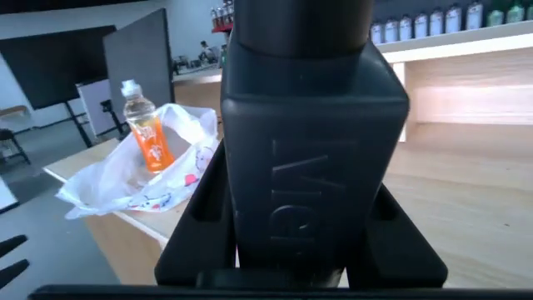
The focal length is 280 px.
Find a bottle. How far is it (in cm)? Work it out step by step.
Position in the image: (143, 120)
Edges: (132, 131), (159, 119)
Size in the image = sqrt((159 - 132)^2 + (131 - 119)^2) = 30 px
Physical size ≈ 6.4 cm
Depth = focal length * physical size / size in the image = 280 * 6.4 / 30 = 59.7 cm
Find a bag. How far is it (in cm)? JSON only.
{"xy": [113, 186], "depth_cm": 61.3}
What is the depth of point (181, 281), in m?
0.07
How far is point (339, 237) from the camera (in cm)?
7.5
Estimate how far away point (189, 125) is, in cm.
62.7
